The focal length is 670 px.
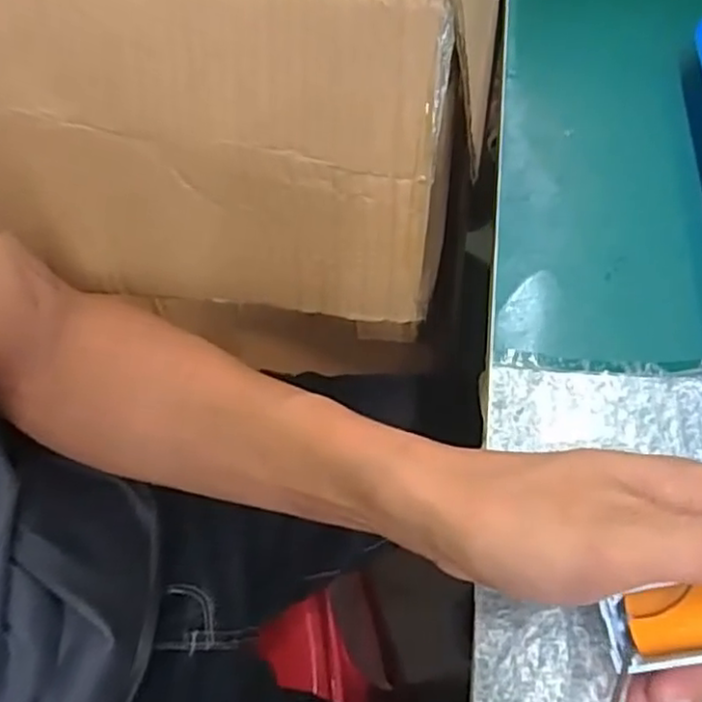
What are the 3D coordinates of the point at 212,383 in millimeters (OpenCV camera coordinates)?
(-59, 12, 314)

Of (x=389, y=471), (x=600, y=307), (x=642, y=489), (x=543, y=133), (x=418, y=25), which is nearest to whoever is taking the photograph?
(x=642, y=489)

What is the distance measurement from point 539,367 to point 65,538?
0.273 meters

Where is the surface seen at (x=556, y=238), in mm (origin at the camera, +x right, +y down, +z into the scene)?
(110, -60, 337)

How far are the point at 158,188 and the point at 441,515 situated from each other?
0.703 feet

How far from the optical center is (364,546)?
21.82 inches

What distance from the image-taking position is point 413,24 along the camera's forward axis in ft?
0.932

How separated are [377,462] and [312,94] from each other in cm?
16.8

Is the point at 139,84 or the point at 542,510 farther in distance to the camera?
the point at 139,84

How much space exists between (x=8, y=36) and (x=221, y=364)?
17.3 cm

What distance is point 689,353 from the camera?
0.307 meters

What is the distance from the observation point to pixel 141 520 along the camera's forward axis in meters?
0.440

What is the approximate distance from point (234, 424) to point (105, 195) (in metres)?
0.138

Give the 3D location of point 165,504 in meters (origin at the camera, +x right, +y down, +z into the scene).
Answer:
(-0.114, 0.095, 0.468)

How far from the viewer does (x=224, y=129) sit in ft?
1.036

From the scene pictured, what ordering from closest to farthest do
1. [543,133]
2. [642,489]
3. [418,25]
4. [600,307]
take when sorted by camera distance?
[642,489]
[418,25]
[600,307]
[543,133]

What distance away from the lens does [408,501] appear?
0.800 feet

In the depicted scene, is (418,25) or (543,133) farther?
(543,133)

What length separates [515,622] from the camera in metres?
0.272

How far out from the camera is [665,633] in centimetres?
22.9

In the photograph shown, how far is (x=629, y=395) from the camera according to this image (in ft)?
0.984

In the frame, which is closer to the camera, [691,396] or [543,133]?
[691,396]

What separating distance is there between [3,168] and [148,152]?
0.073 metres
